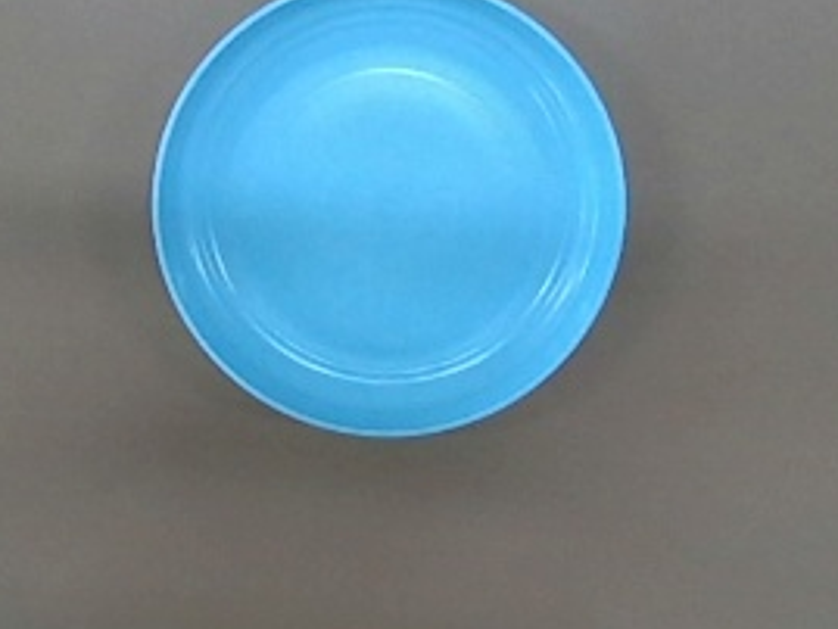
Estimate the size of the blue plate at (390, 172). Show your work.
Physical size ≈ 19.4 cm
Edge pixels: (225, 368), (553, 40)
Size in pixels = √((553 − 225)² + (368 − 40)²) = 464 px
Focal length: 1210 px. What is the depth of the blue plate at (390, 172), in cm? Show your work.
Distance from the camera = focal length × physical size ÷ size in pixels = 1210 × 19.4 ÷ 464 = 50.6 cm
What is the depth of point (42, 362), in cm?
54.7
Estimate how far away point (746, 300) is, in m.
0.535
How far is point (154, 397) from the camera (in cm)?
55.0
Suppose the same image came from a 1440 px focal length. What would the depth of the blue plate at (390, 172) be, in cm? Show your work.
Distance from the camera = focal length × physical size ÷ size in pixels = 1440 × 19.4 ÷ 464 = 60.2 cm
